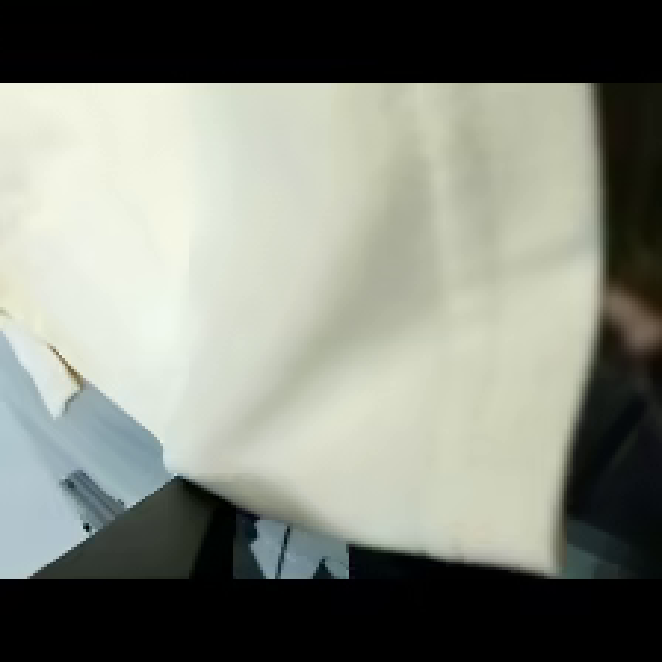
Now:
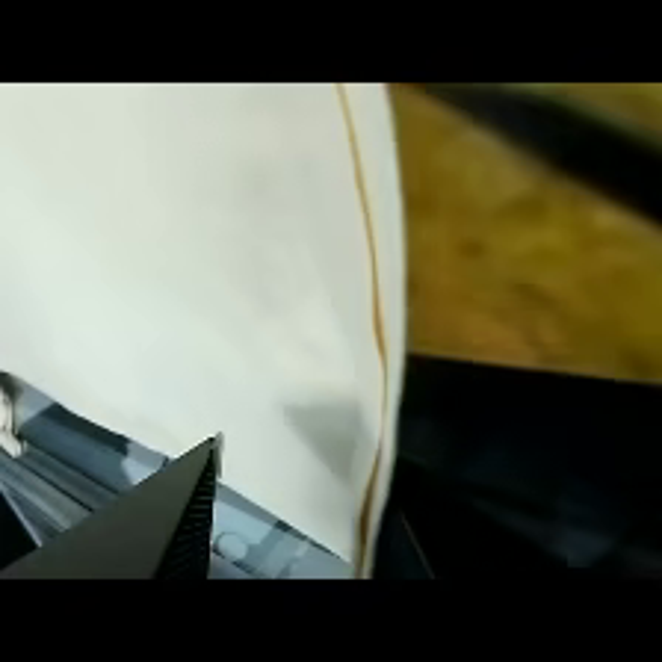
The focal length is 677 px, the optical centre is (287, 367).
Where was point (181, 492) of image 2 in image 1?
on the gripper
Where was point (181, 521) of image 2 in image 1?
on the gripper
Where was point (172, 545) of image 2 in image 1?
on the gripper
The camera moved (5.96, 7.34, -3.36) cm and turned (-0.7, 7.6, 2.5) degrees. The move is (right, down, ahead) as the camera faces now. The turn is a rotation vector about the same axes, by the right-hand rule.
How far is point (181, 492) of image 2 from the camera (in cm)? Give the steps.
Match in image 1: it moves with the camera, so can't triangulate
Depth ≈ 15.9 cm
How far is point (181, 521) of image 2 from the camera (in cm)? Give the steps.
Match in image 1: it moves with the camera, so can't triangulate
Depth ≈ 15.6 cm
